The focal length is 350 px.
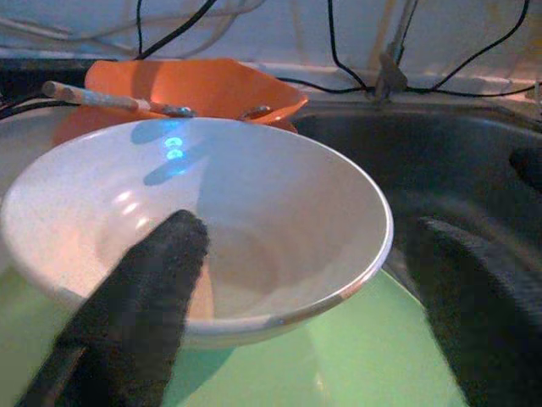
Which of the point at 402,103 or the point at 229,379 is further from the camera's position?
the point at 402,103

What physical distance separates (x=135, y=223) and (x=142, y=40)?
1.111 ft

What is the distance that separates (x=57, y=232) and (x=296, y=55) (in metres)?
0.466

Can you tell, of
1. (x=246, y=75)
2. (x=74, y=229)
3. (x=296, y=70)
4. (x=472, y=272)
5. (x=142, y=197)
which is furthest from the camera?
(x=296, y=70)

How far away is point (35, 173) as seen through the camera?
143 mm

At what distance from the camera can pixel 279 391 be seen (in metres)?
0.158

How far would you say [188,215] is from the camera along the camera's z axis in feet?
0.319

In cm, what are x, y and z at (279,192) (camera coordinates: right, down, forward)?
(0.3, -0.9, 21.1)

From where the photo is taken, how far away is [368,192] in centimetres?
17.3

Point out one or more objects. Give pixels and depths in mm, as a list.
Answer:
- bowl (254, 212): 213 mm

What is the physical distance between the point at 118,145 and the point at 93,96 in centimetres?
3.4

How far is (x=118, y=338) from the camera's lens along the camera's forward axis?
5.7cm

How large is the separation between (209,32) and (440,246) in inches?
18.29

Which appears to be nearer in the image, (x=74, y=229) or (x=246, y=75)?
(x=74, y=229)

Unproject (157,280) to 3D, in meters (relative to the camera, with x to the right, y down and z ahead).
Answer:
(-0.023, 0.015, 0.069)

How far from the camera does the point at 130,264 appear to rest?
0.071 meters

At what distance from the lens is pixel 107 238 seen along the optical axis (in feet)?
0.541

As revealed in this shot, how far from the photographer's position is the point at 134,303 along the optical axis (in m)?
0.061
